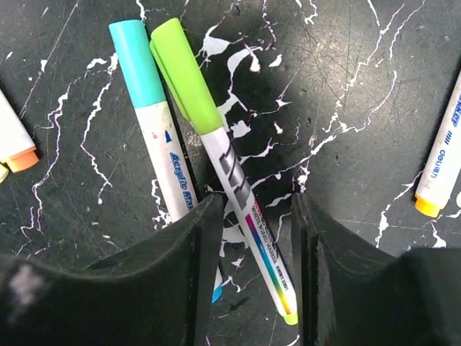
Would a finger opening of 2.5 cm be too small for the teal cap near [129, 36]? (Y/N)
N
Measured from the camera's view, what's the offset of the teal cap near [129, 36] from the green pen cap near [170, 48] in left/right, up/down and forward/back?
left by 1.5 cm; up by 0.4 cm; forward by 0.0 cm
